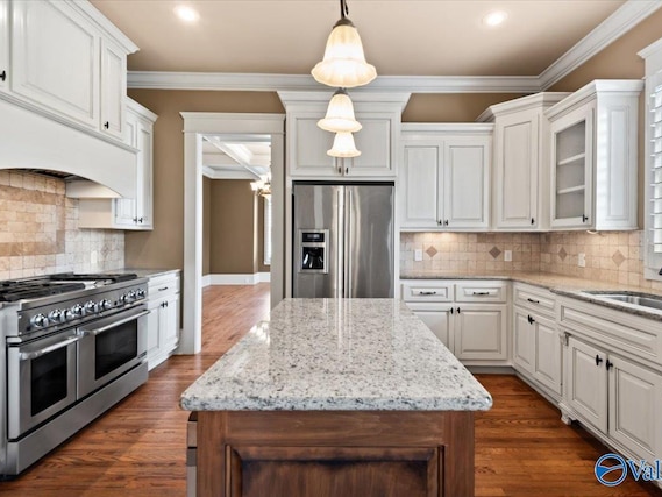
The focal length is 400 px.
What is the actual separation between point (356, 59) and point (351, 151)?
111 cm

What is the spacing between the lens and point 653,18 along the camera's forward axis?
258 cm

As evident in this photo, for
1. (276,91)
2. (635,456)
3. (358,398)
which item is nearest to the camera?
(358,398)

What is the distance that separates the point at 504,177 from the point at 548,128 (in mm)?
539

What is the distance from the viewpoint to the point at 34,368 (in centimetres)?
212

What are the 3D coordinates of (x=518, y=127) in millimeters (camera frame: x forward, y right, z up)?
(3505, 1688, 1090)

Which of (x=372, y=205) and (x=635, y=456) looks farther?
(x=372, y=205)

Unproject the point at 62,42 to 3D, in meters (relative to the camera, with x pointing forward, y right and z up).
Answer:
(2.51, -1.67, 1.28)

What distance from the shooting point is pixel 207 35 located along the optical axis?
330 centimetres

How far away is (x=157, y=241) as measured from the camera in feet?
13.8

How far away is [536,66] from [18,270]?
4.64 m

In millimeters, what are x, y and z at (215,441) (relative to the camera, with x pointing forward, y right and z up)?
(891, -256, -431)

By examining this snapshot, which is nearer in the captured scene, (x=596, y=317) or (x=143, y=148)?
(x=596, y=317)

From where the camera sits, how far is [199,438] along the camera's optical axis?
89 centimetres

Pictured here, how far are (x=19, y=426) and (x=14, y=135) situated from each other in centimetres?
150

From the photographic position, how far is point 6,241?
2652 millimetres

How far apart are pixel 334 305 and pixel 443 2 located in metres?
2.30

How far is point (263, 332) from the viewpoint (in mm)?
1443

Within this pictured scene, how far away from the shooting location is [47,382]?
2221mm

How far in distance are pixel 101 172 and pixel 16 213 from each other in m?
0.59

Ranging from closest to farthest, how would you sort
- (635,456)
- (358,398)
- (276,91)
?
(358,398)
(635,456)
(276,91)

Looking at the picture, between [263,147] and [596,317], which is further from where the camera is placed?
[263,147]

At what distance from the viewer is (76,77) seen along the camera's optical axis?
2.63m
